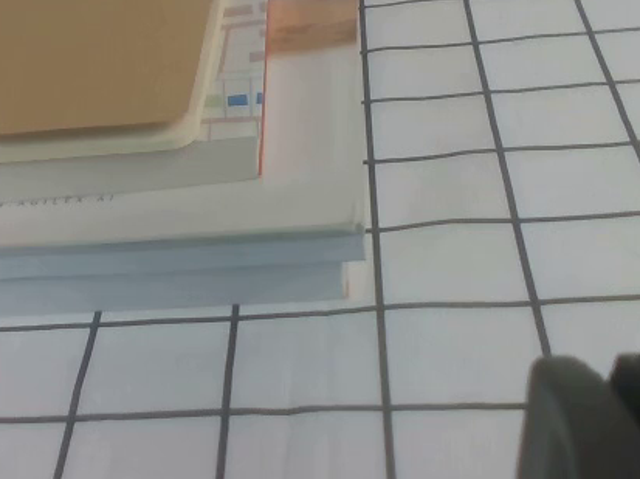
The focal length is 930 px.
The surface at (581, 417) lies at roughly 0.10m from the camera.
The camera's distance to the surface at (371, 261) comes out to 0.34m.
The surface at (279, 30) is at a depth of 0.40m.
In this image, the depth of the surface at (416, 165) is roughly 0.38m.
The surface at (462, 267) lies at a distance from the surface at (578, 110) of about 0.10m.
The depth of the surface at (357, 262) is 0.32m.
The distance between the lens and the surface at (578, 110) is 0.39m.
